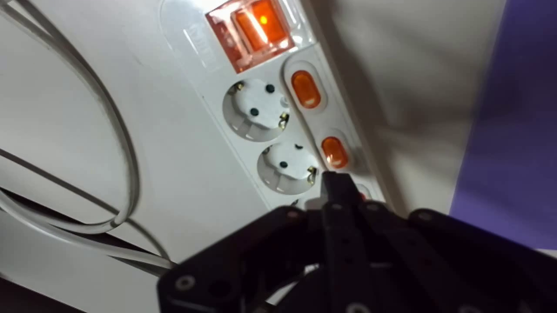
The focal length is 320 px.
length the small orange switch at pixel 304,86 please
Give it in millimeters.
22 mm, roughly.

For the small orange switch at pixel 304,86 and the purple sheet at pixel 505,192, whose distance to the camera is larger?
The purple sheet is further.

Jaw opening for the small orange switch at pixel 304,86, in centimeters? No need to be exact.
roughly 1 cm

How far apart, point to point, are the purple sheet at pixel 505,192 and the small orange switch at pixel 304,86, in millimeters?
Estimated: 168 mm.

